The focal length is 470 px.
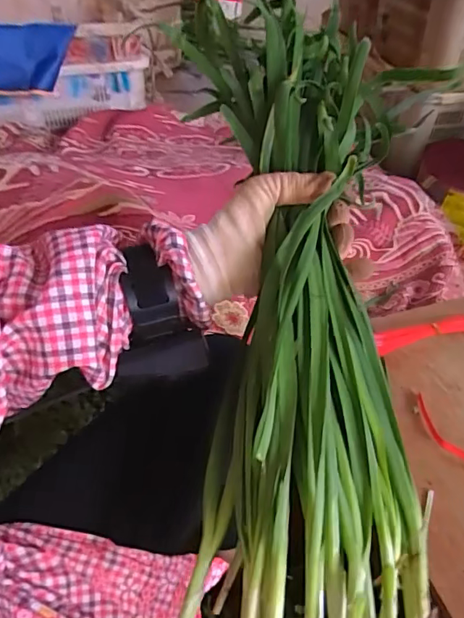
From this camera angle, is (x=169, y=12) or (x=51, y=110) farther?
(x=169, y=12)

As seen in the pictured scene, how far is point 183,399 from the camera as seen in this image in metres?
0.484

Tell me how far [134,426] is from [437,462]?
36.7 centimetres

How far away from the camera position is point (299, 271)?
333 mm

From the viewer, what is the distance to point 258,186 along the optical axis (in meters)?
0.381

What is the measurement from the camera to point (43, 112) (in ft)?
4.318

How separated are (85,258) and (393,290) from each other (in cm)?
67.1

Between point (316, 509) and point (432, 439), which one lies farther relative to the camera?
point (432, 439)

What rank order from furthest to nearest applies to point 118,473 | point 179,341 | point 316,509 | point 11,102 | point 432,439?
point 11,102
point 432,439
point 118,473
point 179,341
point 316,509

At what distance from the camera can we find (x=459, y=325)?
2.387ft

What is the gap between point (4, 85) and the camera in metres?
1.232

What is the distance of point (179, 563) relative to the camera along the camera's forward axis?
424mm

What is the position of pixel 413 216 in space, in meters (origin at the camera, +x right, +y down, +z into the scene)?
(0.370, -0.183, 0.952)

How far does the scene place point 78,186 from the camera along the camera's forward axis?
58.5cm

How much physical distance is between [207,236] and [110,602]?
303 millimetres

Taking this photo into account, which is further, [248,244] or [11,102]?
[11,102]

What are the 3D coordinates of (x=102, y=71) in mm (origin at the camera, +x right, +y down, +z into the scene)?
(-317, -591, 1331)

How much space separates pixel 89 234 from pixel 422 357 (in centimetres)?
53.3

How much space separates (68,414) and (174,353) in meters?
0.376

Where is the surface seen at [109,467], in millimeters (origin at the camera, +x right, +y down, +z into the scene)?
(-120, 160, 473)

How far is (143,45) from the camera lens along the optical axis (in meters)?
1.336

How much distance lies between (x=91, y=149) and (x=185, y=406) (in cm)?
90.1

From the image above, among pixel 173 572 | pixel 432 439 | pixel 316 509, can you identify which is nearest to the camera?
pixel 316 509
